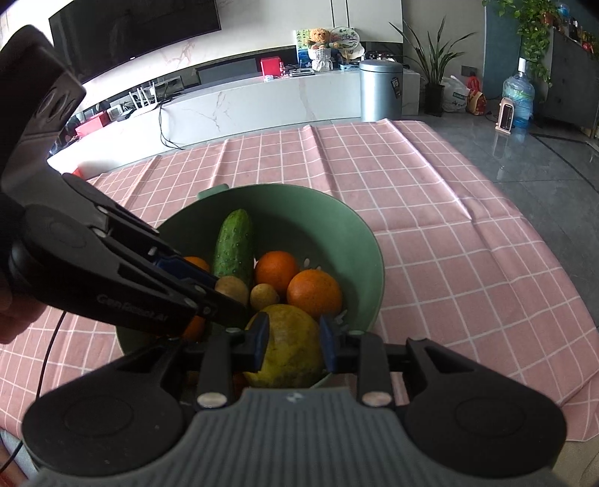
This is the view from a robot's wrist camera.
What's the depth to the yellow-green citrus?

16.5 cm

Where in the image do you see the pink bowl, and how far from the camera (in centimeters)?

I don't see the pink bowl anywhere in the frame.

How far is the spot at x=298, y=133 away from the bowl at x=352, y=240?

38.3 cm

Point to a grey bin.

x=380, y=90

Can you see the white TV bench?

yes

